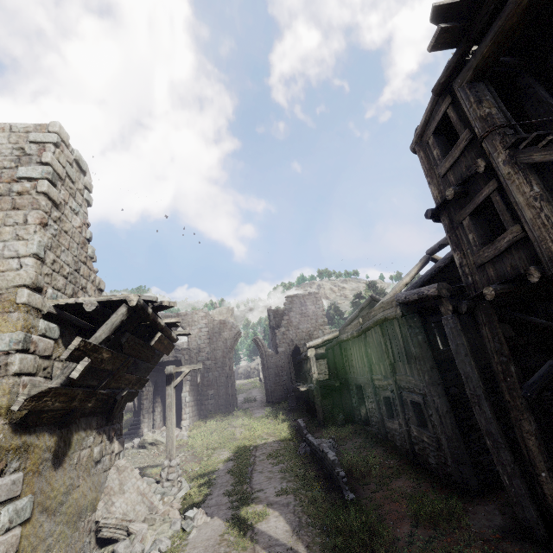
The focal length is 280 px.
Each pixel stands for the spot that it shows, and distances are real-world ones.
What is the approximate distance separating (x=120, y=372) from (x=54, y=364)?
67.4 inches

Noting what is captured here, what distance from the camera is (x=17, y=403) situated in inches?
192

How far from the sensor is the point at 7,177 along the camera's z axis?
22.0ft

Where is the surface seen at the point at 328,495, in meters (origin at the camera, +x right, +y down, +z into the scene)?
(1.59, 6.68, 8.43)

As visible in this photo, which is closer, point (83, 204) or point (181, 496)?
point (83, 204)

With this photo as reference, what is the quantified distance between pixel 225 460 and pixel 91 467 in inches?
279

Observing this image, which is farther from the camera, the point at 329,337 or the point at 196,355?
the point at 196,355

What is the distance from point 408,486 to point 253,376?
2394 inches

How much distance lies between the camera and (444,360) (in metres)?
9.20

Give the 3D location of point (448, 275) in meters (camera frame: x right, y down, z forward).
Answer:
(6.58, -0.05, 10.55)

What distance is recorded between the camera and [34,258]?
6.12 meters

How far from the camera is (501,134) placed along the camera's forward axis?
19.6ft

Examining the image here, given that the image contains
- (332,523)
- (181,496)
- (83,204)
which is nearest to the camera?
(332,523)

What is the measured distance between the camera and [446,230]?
25.9ft

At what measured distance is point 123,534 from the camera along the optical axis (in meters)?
7.78

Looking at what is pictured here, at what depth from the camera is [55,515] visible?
5.99 meters

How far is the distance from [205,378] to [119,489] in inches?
773

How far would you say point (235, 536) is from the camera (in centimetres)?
715

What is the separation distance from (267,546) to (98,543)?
492 cm

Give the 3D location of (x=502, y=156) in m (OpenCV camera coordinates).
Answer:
(4.83, -2.56, 5.91)

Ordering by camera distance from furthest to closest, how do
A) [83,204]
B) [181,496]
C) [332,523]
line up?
[181,496]
[83,204]
[332,523]

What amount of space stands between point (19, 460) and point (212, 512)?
583 cm

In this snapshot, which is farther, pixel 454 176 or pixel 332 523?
pixel 454 176
